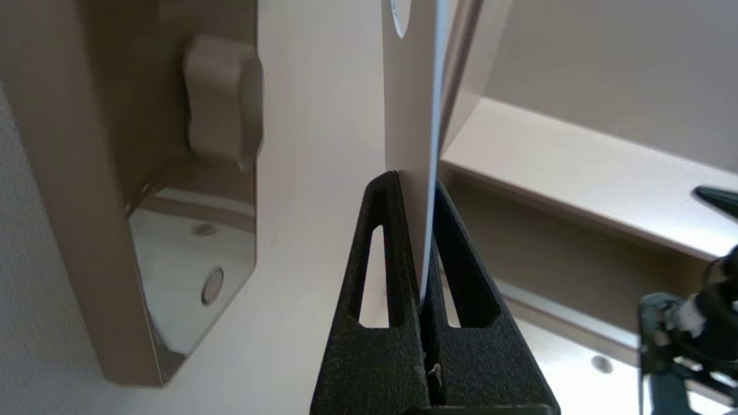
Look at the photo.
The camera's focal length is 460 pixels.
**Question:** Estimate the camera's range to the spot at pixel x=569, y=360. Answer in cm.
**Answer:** The depth is 116.4 cm.

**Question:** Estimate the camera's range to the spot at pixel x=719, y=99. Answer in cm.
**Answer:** The depth is 113.1 cm.

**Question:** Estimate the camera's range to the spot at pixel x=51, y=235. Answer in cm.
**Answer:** The depth is 13.8 cm.

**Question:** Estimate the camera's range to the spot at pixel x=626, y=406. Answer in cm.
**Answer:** The depth is 108.6 cm.

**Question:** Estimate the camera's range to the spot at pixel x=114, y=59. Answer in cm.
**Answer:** The depth is 10.8 cm.

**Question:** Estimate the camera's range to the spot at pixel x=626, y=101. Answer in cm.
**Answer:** The depth is 122.6 cm.

